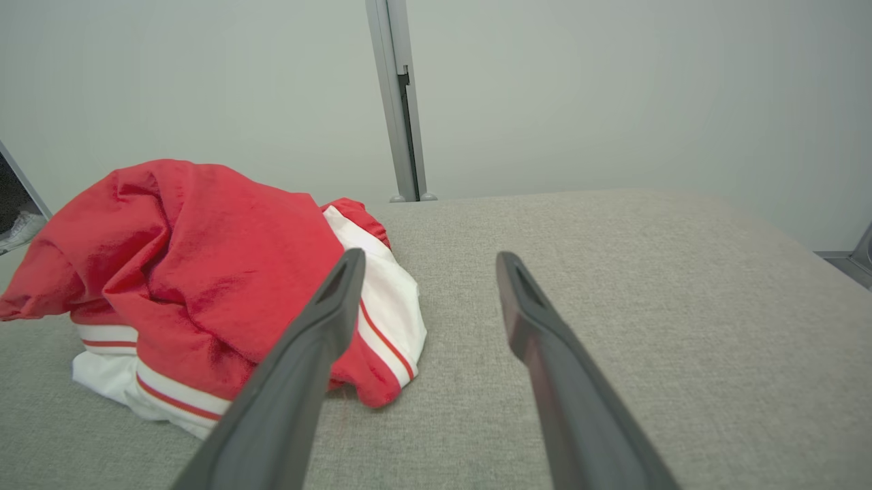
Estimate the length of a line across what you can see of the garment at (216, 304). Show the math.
Physical size ≈ 16.1 cm
Opposite edges: (184, 429), (249, 179)
Size in pixels = √((249 − 184)² + (429 − 179)²) = 258 px
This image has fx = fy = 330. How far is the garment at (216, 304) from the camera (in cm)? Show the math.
Distance from the camera = focal length × physical size / size in pixels = 330 × 16.1 / 258 = 20.6 cm
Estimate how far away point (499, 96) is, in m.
0.612
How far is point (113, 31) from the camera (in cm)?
60.1
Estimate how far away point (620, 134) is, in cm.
62.6
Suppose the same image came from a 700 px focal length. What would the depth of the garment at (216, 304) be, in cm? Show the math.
Distance from the camera = focal length × physical size / size in pixels = 700 × 16.1 / 258 = 43.7 cm
